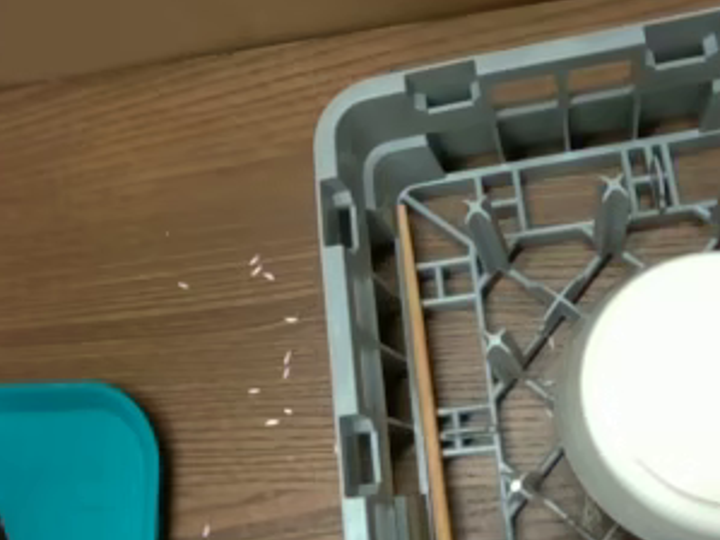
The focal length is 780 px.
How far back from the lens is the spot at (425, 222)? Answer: 40.0 cm
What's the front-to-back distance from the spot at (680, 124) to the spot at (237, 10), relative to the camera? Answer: 6.7 cm
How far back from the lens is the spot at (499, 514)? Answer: 35.7 cm
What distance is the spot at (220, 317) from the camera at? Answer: 42.8 cm
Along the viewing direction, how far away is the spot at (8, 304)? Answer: 46.9 cm
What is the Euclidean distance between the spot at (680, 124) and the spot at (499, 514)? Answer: 20.2 cm
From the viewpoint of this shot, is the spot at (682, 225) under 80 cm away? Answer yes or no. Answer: Yes
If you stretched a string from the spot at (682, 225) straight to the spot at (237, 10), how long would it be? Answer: 26.2 cm
